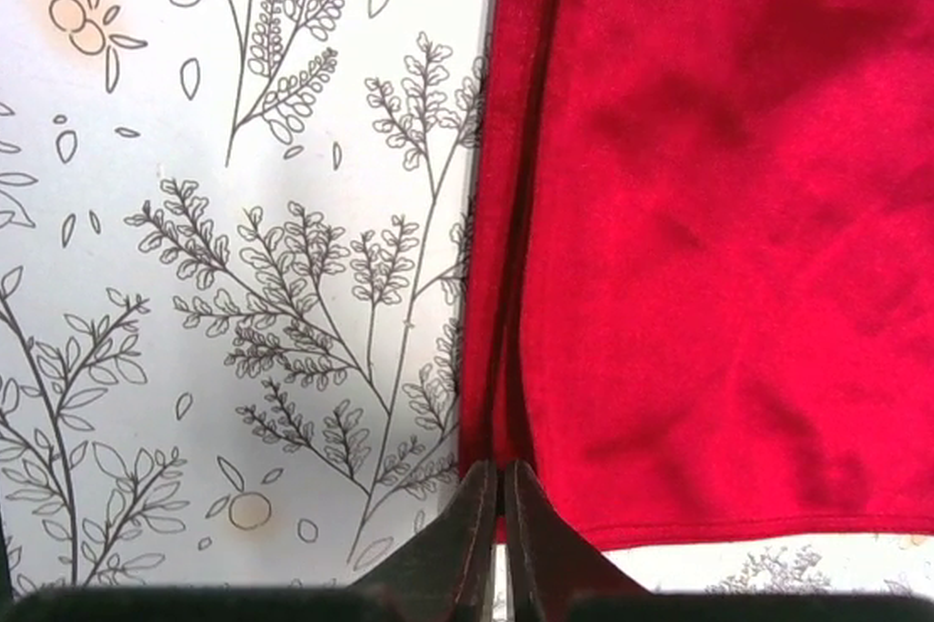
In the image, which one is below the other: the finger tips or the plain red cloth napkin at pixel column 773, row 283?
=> the finger tips
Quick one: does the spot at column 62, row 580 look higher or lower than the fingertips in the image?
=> lower
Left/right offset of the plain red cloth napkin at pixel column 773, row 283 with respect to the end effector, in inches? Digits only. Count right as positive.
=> 2.9
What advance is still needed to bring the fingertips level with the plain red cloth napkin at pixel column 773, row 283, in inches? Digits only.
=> 2.2
